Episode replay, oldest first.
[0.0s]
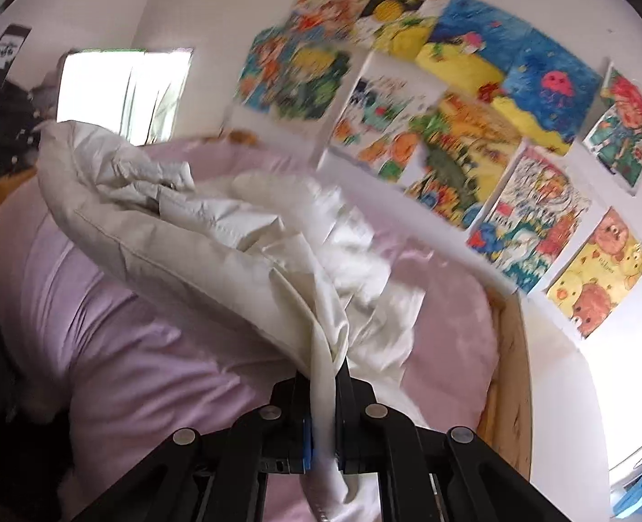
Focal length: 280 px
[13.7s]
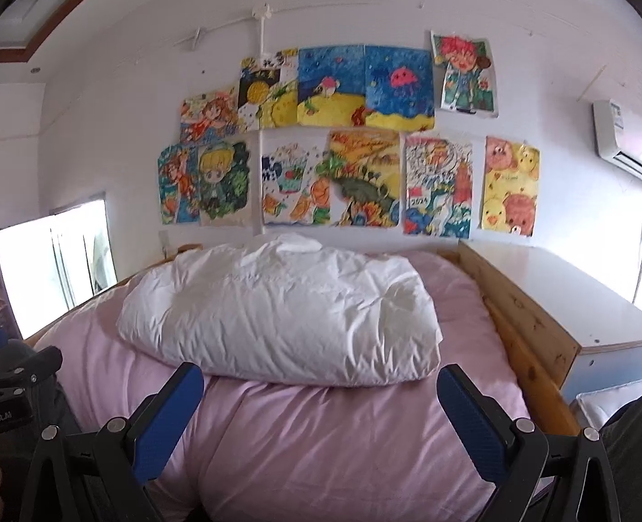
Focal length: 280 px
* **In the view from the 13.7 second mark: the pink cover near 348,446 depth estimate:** 24.8 centimeters
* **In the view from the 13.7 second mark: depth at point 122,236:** 123.8 centimeters
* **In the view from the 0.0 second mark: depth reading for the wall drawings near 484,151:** 64.5 centimeters
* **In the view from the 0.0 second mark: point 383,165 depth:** 81.7 centimeters
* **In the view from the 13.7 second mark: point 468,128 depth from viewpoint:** 83.0 centimeters
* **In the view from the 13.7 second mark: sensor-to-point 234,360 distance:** 34.2 centimeters
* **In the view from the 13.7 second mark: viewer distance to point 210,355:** 34.2 centimeters
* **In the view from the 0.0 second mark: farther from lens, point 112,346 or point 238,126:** point 238,126
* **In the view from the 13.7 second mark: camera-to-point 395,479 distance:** 20.2 centimeters
